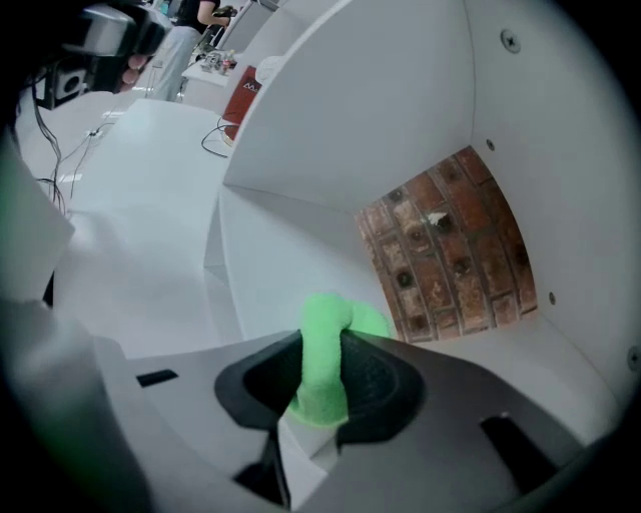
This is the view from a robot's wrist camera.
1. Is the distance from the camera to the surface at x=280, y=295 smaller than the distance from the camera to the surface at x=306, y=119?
No.
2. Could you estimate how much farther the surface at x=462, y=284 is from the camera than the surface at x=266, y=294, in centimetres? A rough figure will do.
10 centimeters.
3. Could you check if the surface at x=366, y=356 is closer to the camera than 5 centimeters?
No.
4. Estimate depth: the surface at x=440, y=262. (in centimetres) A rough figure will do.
25 centimeters.
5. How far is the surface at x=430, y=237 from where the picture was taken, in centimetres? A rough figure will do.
26 centimeters.
